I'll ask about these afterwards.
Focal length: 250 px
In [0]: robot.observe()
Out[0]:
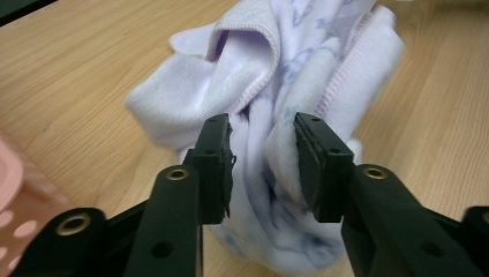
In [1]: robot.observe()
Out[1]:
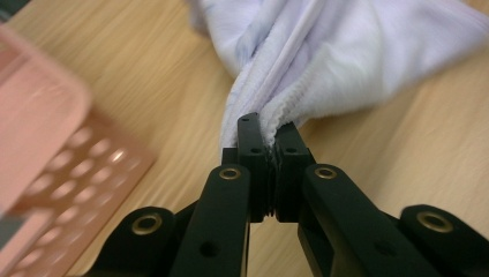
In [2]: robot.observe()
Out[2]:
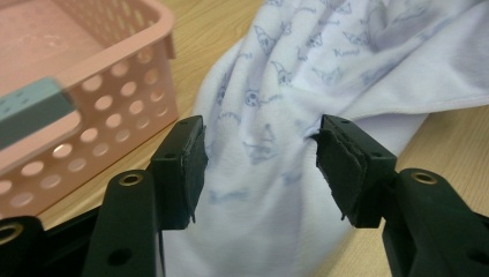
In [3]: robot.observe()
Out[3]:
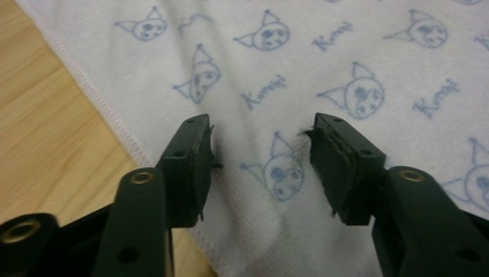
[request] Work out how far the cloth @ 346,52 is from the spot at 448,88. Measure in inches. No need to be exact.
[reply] roughly 2 inches
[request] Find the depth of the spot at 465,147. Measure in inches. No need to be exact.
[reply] roughly 4 inches
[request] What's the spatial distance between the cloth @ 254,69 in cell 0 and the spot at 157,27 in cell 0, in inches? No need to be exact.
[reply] roughly 10 inches
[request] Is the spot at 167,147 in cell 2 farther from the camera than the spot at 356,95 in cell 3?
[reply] no
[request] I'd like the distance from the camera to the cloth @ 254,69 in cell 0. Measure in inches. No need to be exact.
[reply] roughly 5 inches
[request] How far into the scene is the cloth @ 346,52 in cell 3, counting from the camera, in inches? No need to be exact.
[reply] roughly 6 inches
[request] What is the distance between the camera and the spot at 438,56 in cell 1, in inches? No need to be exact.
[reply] roughly 7 inches
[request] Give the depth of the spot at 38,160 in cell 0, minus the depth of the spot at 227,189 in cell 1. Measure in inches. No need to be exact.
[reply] 6 inches
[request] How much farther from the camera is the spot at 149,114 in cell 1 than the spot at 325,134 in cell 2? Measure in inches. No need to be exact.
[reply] 5 inches
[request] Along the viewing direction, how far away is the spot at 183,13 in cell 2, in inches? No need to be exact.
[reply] roughly 11 inches
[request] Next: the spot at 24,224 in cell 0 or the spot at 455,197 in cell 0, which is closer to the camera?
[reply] the spot at 24,224 in cell 0
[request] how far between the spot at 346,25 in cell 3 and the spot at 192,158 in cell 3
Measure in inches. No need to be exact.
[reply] roughly 5 inches
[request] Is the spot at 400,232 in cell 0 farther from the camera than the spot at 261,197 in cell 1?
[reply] no
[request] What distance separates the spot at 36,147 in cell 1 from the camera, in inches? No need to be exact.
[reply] roughly 10 inches
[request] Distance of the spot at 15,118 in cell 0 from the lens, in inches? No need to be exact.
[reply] roughly 10 inches
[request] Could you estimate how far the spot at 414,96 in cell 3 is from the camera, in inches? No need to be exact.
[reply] roughly 5 inches
